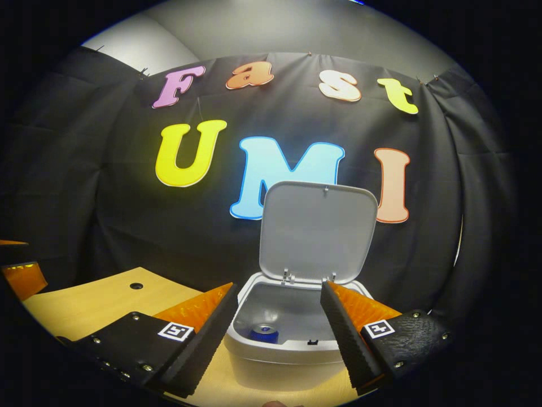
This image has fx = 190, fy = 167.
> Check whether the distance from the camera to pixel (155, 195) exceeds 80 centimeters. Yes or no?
No
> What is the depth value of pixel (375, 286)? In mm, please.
508 millimeters
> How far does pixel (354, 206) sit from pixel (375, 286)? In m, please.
0.481 meters
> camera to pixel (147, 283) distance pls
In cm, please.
49.3 centimeters
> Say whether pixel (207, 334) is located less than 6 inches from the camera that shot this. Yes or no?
Yes
